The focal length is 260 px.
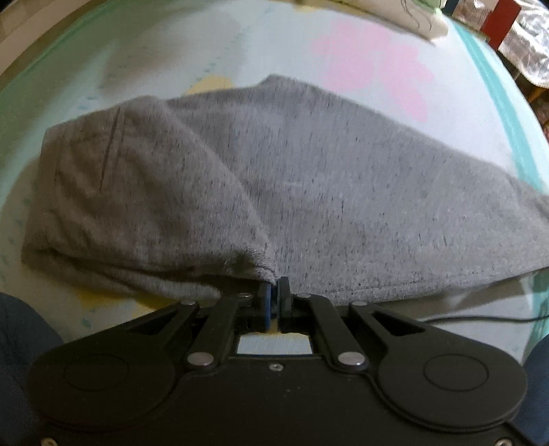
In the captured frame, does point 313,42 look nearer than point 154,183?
No

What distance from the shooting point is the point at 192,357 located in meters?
0.062

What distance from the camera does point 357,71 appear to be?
0.327 metres

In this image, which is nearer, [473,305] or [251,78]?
[473,305]

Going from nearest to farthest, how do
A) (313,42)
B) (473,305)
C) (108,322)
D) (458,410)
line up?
1. (458,410)
2. (108,322)
3. (473,305)
4. (313,42)

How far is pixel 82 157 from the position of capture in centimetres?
18.5

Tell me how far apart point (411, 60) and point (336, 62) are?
0.196m

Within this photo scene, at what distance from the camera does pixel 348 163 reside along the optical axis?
0.223m

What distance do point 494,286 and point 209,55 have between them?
487 mm

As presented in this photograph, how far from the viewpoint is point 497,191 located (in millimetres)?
237

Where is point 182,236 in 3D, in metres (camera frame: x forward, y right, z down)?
(0.166, -0.062, 0.003)

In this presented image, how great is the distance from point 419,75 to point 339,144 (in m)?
0.314

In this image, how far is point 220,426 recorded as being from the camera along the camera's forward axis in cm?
4.1

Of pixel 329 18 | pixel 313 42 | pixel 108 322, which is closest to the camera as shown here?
pixel 108 322

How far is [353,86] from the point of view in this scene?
0.308m

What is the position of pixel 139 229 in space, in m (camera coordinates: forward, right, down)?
(0.171, -0.099, -0.002)

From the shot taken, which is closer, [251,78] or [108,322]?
[108,322]

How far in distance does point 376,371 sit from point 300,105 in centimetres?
24.4

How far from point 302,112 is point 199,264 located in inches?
6.80

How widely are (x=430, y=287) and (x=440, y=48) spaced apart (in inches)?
25.99

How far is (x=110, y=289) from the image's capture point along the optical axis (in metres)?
0.174

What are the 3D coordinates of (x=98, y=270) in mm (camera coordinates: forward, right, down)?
(173, -142, 30)

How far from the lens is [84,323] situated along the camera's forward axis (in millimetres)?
171
